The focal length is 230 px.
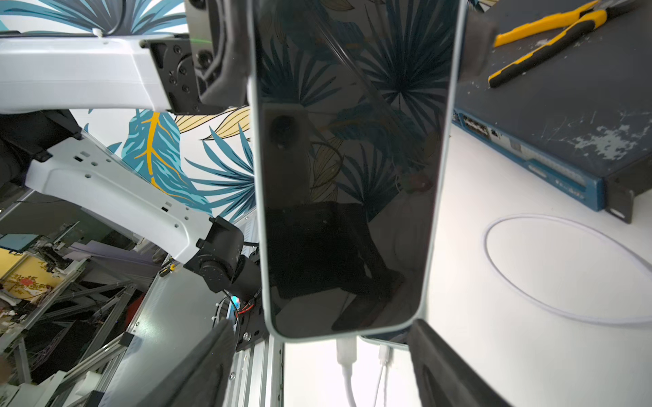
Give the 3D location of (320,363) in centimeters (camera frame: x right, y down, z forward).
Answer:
(0.0, 18.8, 28.3)

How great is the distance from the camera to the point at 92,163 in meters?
0.280

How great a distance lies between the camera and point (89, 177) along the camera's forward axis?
0.274 m

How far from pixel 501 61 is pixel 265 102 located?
0.458m

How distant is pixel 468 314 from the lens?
22.5 cm

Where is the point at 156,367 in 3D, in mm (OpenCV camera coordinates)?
(-343, 325, 476)

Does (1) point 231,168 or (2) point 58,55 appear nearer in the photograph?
(2) point 58,55

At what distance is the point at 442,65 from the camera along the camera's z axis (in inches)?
3.10

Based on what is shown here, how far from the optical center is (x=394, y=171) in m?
0.089

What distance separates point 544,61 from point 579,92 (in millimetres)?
87

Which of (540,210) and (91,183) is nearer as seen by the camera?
(540,210)

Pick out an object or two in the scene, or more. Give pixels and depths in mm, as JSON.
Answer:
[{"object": "phone", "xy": [349, 176], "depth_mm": 88}]

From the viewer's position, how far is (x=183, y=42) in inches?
7.19

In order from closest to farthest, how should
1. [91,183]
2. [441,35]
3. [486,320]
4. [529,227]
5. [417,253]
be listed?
[441,35] < [417,253] < [486,320] < [529,227] < [91,183]

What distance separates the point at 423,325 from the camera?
8.7 cm

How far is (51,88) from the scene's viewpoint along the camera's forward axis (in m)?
0.207

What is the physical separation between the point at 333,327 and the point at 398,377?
180mm

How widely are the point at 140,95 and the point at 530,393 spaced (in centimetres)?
39.5
